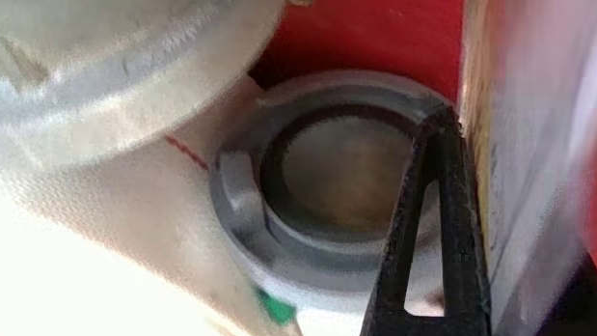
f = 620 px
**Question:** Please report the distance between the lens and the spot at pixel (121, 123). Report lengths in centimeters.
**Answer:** 16.2cm.

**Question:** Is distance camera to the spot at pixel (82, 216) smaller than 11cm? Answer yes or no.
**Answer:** No.

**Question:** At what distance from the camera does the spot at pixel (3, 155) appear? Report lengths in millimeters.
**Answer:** 167mm.

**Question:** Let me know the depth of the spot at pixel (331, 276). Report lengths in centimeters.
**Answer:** 22.5cm.

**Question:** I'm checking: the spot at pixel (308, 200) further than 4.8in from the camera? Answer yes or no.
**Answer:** Yes.

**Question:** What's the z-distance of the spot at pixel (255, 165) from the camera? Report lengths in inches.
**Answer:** 9.6in.

